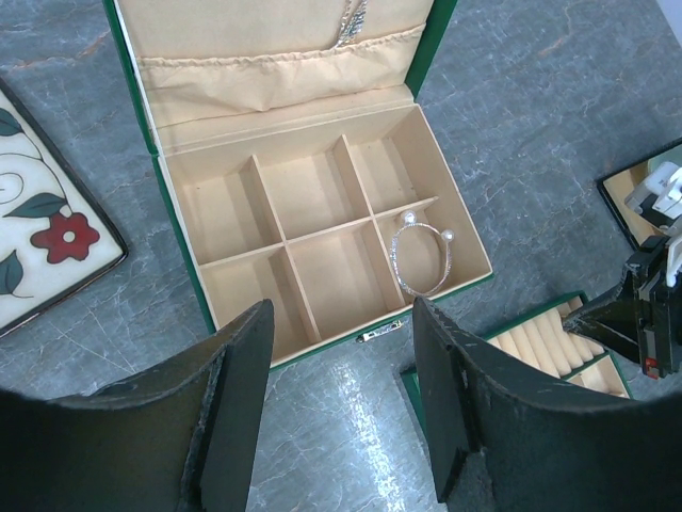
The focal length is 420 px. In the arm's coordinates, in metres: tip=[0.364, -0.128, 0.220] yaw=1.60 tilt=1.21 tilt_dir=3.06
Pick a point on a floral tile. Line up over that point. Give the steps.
Floral tile: at (60, 242)
Spot straight below the gripper: (273, 356)
Error right in the picture ≈ -0.161 m
Error up in the picture ≈ 0.075 m
Picture right, in the arm's axes = (cos(yaw), sin(yaw)) = (cos(1.60), sin(1.60)) = (-0.029, 1.000)
Picture up, in the arm's axes = (-sin(yaw), cos(yaw)) = (-1.000, -0.029)
Move = error right * picture right + error up * picture up = -0.161 * (-0.029, 1.000) + 0.075 * (-1.000, -0.029) = (-0.070, -0.163) m
Target = tip + move = (0.364, -0.128) + (-0.070, -0.163) = (0.294, -0.291) m
Length of the move = sqrt((-0.070)^2 + (-0.163)^2) = 0.177 m
Lined up to begin with (within 0.02 m)? 0.177 >= 0.02, so no
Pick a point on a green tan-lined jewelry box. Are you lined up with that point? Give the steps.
Green tan-lined jewelry box: at (294, 148)
Spot straight below the gripper: (273, 356)
Error right in the picture ≈ 0.004 m
Error up in the picture ≈ 0.173 m
Picture right, in the arm's axes = (cos(yaw), sin(yaw)) = (cos(1.60), sin(1.60)) = (-0.029, 1.000)
Picture up, in the arm's axes = (-sin(yaw), cos(yaw)) = (-1.000, -0.029)
Move = error right * picture right + error up * picture up = 0.004 * (-0.029, 1.000) + 0.173 * (-1.000, -0.029) = (-0.173, -0.001) m
Target = tip + move = (0.364, -0.128) + (-0.173, -0.001) = (0.191, -0.129) m
Length of the move = sqrt((-0.173)^2 + (-0.001)^2) = 0.173 m
Lined up (within 0.02 m)? 0.173 >= 0.02, so no
